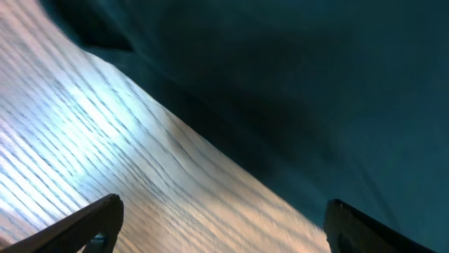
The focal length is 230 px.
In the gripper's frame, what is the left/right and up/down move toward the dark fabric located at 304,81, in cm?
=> Right 4.3cm / up 4.1cm
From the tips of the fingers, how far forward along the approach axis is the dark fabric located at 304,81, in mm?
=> 49mm
